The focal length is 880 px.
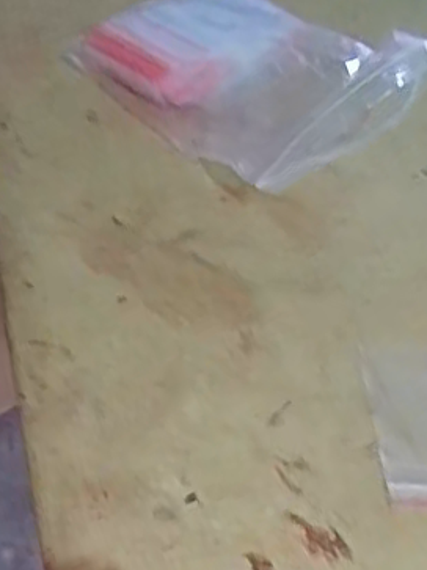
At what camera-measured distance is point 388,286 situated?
435mm

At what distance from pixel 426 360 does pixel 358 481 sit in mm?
74

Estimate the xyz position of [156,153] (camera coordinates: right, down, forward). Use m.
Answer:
(-0.031, -0.071, 0.470)

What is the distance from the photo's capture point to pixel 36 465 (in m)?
0.35

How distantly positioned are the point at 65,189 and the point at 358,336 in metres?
0.17

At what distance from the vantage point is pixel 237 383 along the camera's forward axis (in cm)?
38.5

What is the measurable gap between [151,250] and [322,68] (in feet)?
0.61

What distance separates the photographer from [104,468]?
1.128ft

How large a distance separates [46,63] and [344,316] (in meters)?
0.25

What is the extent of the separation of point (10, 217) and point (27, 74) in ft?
0.42

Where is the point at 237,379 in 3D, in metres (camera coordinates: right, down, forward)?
(0.010, 0.040, 0.387)

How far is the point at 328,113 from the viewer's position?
1.424 feet

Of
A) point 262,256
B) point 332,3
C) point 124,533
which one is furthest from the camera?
point 332,3

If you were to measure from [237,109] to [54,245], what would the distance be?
146 mm

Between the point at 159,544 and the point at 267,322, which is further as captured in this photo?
the point at 267,322

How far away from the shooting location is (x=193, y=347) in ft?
1.30

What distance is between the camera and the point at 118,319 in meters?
0.40

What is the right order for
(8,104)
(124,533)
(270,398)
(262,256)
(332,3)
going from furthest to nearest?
(332,3), (8,104), (262,256), (270,398), (124,533)

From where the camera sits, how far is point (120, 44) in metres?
0.50

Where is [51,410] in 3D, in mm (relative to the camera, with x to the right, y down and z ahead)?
(-65, 50, 355)

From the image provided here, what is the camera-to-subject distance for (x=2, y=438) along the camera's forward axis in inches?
48.56

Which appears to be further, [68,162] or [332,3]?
[332,3]
